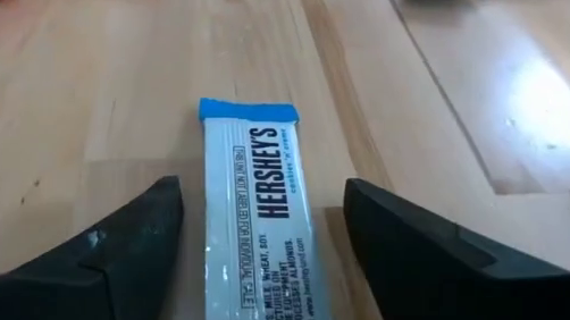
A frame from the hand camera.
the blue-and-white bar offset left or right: Left by 0.4 cm
